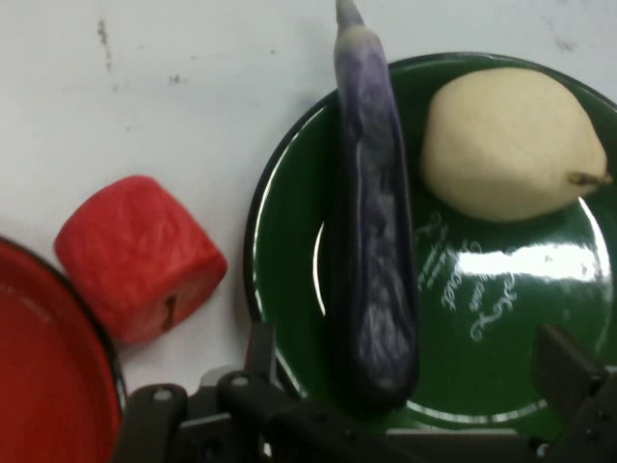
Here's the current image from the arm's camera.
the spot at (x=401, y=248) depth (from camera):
25 cm
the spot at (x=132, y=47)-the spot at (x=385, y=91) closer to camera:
The spot at (x=385, y=91)
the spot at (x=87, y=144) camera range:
33 cm
